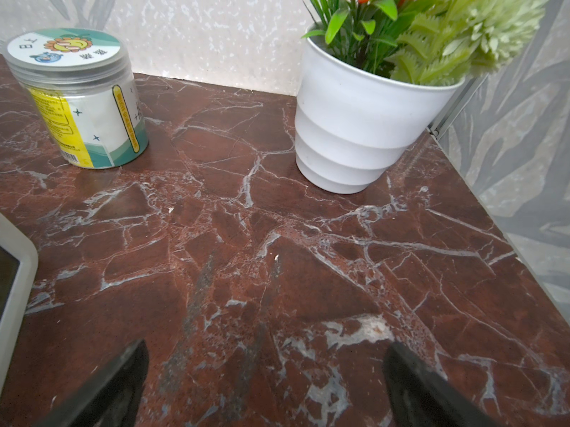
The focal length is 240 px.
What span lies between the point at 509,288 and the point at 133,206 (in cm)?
34.4

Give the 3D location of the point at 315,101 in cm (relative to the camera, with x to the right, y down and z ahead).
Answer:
(2.4, -8.5, 19.9)

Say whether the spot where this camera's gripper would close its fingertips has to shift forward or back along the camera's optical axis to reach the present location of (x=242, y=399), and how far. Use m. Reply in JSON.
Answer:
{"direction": "forward", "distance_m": 0.044}

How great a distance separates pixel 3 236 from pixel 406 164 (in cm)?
38.4

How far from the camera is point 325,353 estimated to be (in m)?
0.164

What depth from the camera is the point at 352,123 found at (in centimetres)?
19.1

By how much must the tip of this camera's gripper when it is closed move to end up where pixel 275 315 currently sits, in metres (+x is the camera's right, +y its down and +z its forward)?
(0.000, 0.017, 0.077)

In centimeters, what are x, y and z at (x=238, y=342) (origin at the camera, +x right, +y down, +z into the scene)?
(-3.1, 8.0, 15.6)

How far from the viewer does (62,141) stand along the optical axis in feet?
0.632

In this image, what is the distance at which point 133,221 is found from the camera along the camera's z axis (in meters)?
0.192

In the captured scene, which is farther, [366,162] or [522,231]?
[522,231]

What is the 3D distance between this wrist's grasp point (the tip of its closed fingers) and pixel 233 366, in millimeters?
70

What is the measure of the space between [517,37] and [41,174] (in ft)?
1.247

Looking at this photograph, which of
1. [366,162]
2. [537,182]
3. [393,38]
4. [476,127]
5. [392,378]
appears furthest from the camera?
[476,127]

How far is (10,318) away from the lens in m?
0.126

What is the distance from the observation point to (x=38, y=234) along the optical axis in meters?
0.168

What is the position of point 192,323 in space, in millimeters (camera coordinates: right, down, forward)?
(-63, 69, 156)

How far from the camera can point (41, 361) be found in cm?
12.5

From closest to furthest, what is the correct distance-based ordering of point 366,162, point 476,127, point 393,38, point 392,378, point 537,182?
point 392,378, point 393,38, point 366,162, point 537,182, point 476,127

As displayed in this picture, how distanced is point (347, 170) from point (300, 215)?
0.191 feet

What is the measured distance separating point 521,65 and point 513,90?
0.028 metres

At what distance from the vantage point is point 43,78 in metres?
0.157

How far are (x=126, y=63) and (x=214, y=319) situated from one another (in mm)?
208

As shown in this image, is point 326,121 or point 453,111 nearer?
point 326,121

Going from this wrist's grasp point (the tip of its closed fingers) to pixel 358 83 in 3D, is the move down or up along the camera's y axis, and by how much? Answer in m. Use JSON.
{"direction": "up", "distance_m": 0.133}

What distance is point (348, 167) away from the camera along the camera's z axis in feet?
0.742

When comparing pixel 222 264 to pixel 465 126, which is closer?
pixel 222 264
